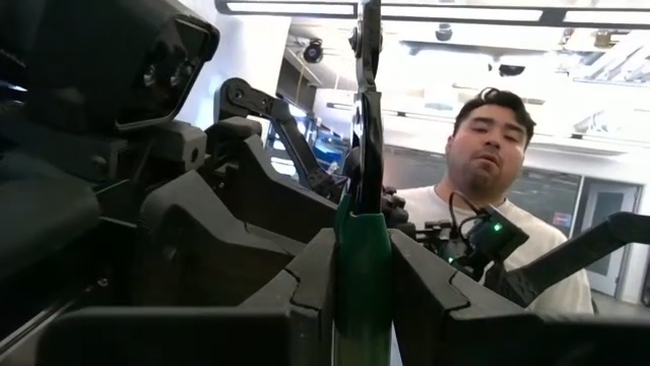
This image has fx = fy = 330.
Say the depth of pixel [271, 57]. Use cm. Approximately 312.5cm.
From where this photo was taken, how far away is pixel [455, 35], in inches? Around 124.6in.
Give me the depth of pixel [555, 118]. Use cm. 419.5cm from the camera.
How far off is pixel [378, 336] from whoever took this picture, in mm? The depth is 83mm.
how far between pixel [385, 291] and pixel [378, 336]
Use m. approx 0.011m
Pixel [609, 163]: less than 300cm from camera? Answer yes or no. No.
